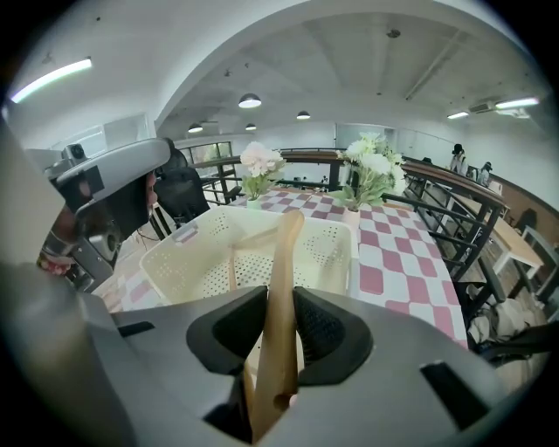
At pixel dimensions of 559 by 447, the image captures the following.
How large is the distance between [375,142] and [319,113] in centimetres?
534.0

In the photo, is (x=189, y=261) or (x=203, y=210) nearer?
(x=189, y=261)

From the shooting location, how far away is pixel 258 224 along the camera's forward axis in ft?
1.060

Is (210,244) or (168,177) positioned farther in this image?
(168,177)

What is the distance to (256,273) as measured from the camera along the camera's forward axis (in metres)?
0.315

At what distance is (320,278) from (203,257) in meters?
0.305

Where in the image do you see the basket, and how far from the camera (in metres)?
[201,239], 0.316 metres

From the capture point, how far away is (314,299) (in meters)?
0.082

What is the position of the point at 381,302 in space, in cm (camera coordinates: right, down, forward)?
(22.0, 17.5, 21.9)

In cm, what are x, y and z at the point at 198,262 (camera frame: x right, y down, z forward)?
(-21.3, 10.5, 30.5)

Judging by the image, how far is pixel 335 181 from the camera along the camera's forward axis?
2.714 ft

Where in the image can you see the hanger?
[284,262]

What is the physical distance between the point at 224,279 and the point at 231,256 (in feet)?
0.268

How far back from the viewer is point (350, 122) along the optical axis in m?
3.763

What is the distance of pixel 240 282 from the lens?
29.5cm

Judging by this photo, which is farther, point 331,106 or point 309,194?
point 331,106

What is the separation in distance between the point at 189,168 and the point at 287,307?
0.822 metres

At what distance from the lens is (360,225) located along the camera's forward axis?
473mm

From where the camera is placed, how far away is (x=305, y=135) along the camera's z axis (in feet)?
15.413
